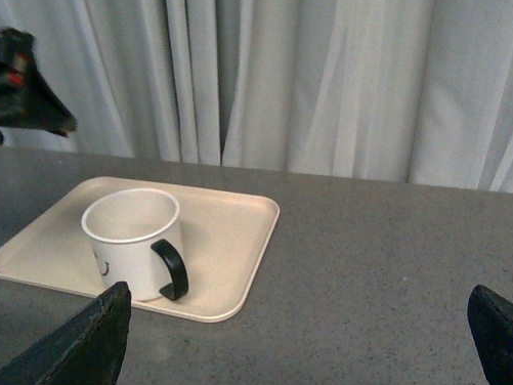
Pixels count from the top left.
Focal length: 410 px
the mug left or right of hand:
left
fingertip plane to the mug:
303 millimetres
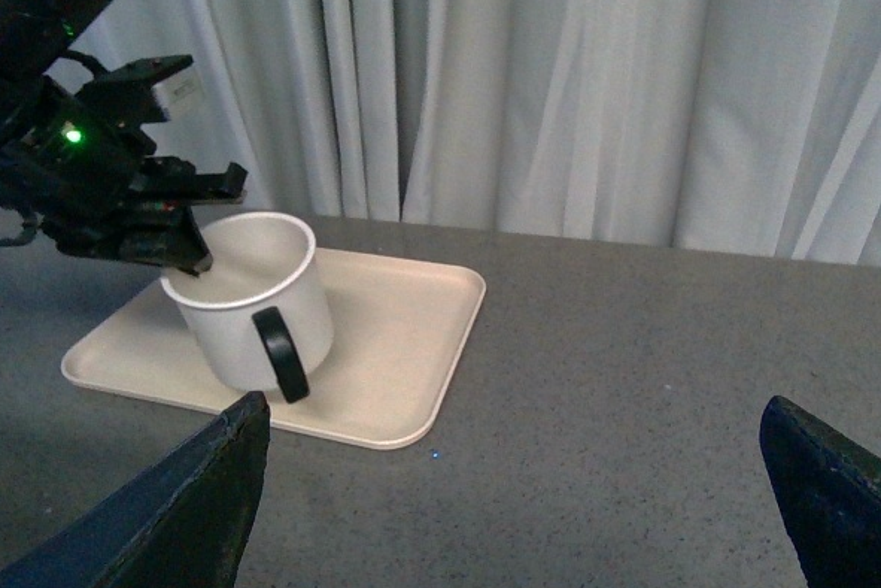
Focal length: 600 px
the mug left or right of hand:
left
fingertip plane to the mug:
225 millimetres
